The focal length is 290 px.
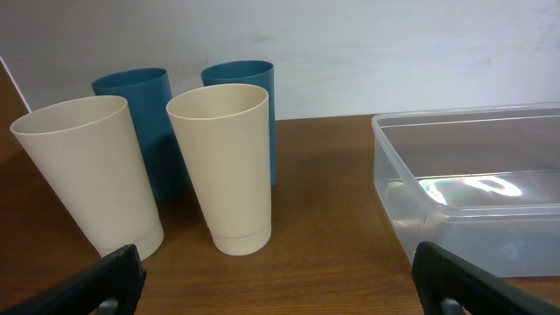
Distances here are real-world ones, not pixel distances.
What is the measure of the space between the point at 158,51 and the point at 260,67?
30.2cm

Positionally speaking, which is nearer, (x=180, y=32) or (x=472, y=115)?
(x=472, y=115)

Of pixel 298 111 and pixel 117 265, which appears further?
pixel 298 111

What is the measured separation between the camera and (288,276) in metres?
0.284

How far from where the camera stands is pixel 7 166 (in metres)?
0.532

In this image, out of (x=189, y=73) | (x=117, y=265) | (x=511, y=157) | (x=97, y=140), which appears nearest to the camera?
(x=117, y=265)

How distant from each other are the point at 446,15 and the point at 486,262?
18.31 inches

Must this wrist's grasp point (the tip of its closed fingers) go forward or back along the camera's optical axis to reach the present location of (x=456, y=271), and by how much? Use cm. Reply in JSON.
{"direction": "back", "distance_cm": 2.1}

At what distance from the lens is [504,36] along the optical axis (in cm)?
53.6

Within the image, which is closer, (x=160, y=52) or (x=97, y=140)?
(x=97, y=140)

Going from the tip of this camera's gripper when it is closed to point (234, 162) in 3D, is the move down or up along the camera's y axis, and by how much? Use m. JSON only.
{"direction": "up", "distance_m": 0.030}

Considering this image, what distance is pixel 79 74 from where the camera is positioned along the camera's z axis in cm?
58.5

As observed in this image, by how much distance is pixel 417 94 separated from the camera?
59.8 centimetres

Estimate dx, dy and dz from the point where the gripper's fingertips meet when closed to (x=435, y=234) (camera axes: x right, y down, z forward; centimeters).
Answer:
(12.8, 2.9, 13.7)

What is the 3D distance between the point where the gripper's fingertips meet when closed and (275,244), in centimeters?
23.4

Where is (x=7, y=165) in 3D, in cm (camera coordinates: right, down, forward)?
(-52.2, 1.4, 53.6)

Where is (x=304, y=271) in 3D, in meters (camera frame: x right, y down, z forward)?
(0.024, 0.115, 0.287)

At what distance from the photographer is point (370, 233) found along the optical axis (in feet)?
1.063

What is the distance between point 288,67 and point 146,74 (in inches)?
11.15

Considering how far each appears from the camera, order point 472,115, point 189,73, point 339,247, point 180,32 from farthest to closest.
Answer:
point 189,73 → point 180,32 → point 472,115 → point 339,247

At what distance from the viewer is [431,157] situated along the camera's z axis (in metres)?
0.381

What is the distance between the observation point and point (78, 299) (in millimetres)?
66

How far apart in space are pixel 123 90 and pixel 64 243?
0.203 metres

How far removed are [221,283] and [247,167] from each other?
125mm

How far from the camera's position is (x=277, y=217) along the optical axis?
0.358 m

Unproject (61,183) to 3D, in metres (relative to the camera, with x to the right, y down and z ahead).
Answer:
(-0.189, 0.022, 0.241)

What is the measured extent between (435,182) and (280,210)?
0.218m
